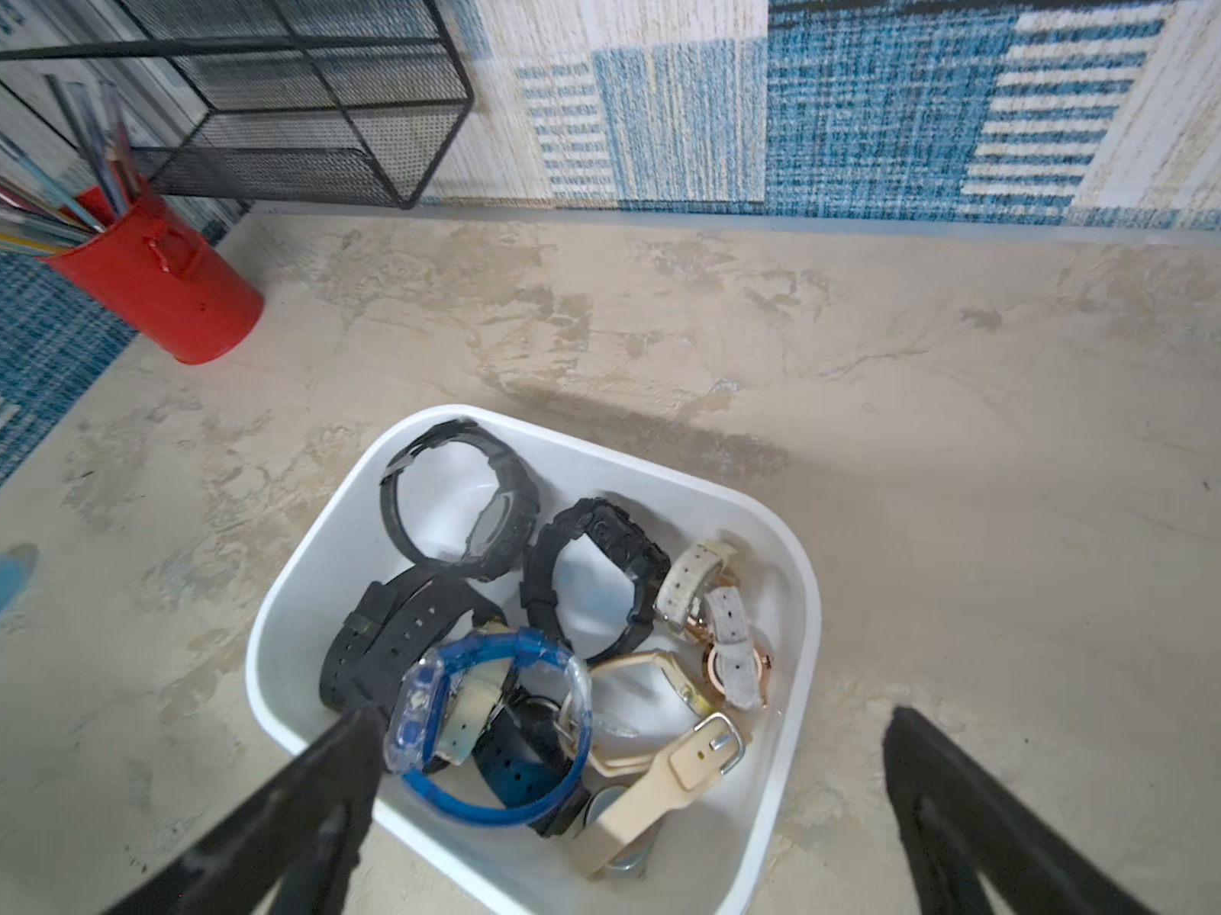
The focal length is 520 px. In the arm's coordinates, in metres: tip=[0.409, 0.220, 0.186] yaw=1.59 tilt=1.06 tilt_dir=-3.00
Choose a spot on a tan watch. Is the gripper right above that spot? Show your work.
Tan watch: pixel (695, 760)
Spot straight below the gripper: (704, 787)
Offset right in the picture ~ -0.003 m
Offset up in the picture ~ 0.009 m
Picture right, in the arm's axes = (cos(yaw), sin(yaw)) = (cos(1.59), sin(1.59)) = (-0.019, 1.000)
Picture up, in the arm's axes = (-sin(yaw), cos(yaw)) = (-1.000, -0.019)
Move = offset right * picture right + offset up * picture up = -0.003 * (-0.019, 1.000) + 0.009 * (-1.000, -0.019) = (-0.009, -0.003) m
Target = tip + move = (0.409, 0.220) + (-0.009, -0.003) = (0.400, 0.217) m
Length of the move = sqrt((-0.009)**2 + (-0.003)**2) = 0.009 m
Lined up (within 0.02 m)? 0.009 < 0.02, so yes
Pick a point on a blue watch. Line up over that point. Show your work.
Blue watch: pixel (410, 738)
Spot straight below the gripper: (704, 787)
Offset right in the picture ~ -0.100 m
Offset up in the picture ~ 0.012 m
Picture right, in the arm's axes = (cos(yaw), sin(yaw)) = (cos(1.59), sin(1.59)) = (-0.019, 1.000)
Picture up, in the arm's axes = (-sin(yaw), cos(yaw)) = (-1.000, -0.019)
Move = offset right * picture right + offset up * picture up = -0.100 * (-0.019, 1.000) + 0.012 * (-1.000, -0.019) = (-0.010, -0.100) m
Target = tip + move = (0.409, 0.220) + (-0.010, -0.100) = (0.399, 0.120) m
Length of the move = sqrt((-0.010)**2 + (-0.100)**2) = 0.100 m
Lined up before moving (within 0.02 m)? 0.100 >= 0.02, so no
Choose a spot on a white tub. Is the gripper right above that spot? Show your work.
White tub: pixel (507, 865)
Spot straight below the gripper: (704, 787)
Offset right in the picture ~ -0.073 m
Offset up in the picture ~ -0.024 m
Picture right, in the arm's axes = (cos(yaw), sin(yaw)) = (cos(1.59), sin(1.59)) = (-0.019, 1.000)
Picture up, in the arm's axes = (-sin(yaw), cos(yaw)) = (-1.000, -0.019)
Move = offset right * picture right + offset up * picture up = -0.073 * (-0.019, 1.000) + (-0.024) * (-1.000, -0.019) = (0.025, -0.073) m
Target = tip + move = (0.409, 0.220) + (0.025, -0.073) = (0.434, 0.147) m
Length of the move = sqrt(0.025**2 + (-0.073)**2) = 0.077 m
Lined up (within 0.02 m)? 0.077 >= 0.02, so no
